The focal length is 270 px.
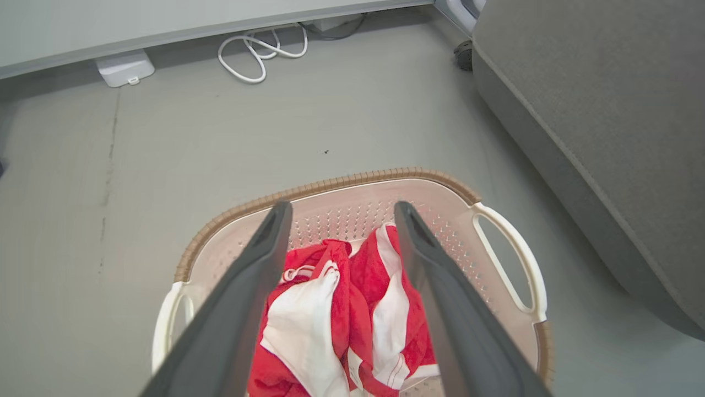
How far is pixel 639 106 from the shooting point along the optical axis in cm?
26.4

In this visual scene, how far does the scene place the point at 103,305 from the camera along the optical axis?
1.093ft

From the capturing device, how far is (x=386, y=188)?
0.951 feet

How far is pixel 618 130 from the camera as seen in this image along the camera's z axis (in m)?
0.29

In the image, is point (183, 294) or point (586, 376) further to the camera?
point (586, 376)

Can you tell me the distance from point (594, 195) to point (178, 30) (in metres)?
0.71

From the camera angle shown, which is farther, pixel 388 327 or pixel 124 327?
pixel 124 327

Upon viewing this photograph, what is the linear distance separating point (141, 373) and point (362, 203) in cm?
33.2

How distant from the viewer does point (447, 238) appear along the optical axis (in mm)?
314

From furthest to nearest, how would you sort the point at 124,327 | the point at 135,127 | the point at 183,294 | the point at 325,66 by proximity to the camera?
1. the point at 325,66
2. the point at 135,127
3. the point at 124,327
4. the point at 183,294

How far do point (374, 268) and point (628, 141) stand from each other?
1.022 feet

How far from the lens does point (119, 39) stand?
0.46m

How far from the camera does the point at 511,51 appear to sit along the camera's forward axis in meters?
0.40

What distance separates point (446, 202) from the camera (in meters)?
0.29

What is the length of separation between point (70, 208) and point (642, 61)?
29.51 inches

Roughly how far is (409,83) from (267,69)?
301 millimetres

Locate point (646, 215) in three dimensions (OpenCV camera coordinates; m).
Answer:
(0.320, 0.027, 0.278)

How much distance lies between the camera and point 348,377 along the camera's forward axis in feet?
0.88

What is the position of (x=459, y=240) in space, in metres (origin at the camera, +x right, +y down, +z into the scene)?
(0.118, 0.055, 0.299)

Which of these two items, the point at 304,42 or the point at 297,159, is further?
the point at 304,42

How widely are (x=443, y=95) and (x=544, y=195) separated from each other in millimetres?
274

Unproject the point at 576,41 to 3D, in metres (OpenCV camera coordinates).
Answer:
(0.266, -0.178, 0.308)

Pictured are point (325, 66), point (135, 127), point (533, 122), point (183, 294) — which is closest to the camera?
point (183, 294)
